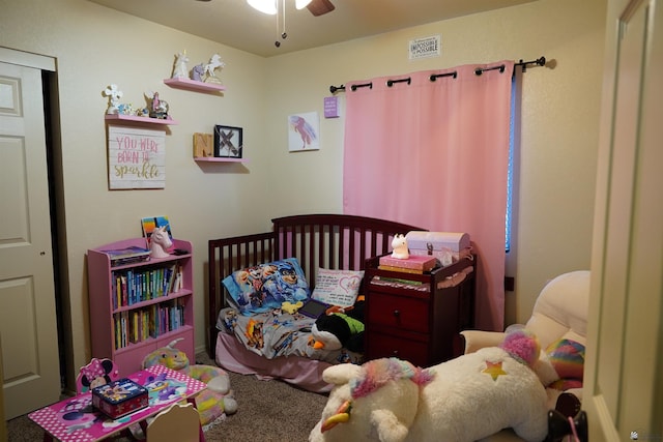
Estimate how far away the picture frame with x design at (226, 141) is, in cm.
355.9
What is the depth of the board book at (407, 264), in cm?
249.6
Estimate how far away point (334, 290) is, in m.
3.275
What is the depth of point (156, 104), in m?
3.016
